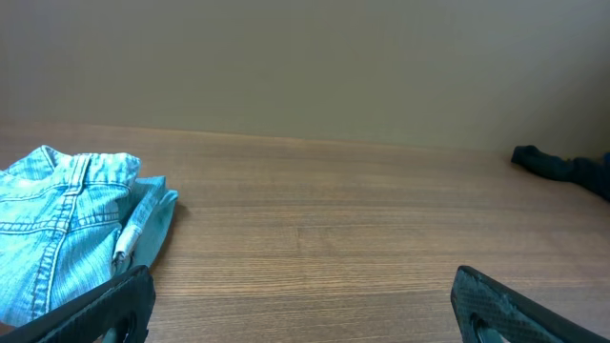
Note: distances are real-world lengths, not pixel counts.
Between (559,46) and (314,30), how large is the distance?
0.498 m

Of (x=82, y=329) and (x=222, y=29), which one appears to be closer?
(x=82, y=329)

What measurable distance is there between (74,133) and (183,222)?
308mm

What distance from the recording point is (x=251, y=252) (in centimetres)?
34.0

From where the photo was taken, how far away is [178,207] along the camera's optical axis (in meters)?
0.388

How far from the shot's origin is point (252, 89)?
56.5 cm

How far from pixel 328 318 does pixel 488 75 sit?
0.587 m

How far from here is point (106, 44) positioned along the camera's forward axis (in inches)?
19.40

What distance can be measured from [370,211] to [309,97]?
0.853 ft

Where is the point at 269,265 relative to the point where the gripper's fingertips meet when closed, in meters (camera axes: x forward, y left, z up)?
(0.232, 0.038, -0.065)

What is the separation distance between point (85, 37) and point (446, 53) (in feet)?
2.047

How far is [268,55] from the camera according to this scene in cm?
53.8

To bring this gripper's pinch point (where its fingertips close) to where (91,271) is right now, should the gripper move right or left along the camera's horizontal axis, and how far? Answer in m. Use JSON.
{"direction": "left", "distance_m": 0.162}

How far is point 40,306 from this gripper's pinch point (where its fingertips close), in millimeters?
216

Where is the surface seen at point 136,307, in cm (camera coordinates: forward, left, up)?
(8.6, 4.7, -3.8)

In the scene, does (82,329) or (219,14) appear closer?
(82,329)

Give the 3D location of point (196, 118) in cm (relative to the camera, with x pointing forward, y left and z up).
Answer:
(57.8, 20.4, 10.1)

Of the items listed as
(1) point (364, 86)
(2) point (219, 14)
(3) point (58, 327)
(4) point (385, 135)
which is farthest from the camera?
(4) point (385, 135)

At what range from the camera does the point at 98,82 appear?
1.705 feet

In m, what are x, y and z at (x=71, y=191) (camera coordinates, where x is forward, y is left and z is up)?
(0.266, 0.204, -0.016)

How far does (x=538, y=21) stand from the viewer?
0.576 meters

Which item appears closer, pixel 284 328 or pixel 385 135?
pixel 284 328

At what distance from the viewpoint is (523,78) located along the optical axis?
634mm

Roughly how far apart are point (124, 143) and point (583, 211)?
0.792 m

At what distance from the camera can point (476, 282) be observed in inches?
3.27

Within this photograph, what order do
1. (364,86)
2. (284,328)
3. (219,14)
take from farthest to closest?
1. (364,86)
2. (219,14)
3. (284,328)

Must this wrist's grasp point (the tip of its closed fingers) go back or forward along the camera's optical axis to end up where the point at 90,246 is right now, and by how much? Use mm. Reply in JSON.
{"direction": "forward", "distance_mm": 150}
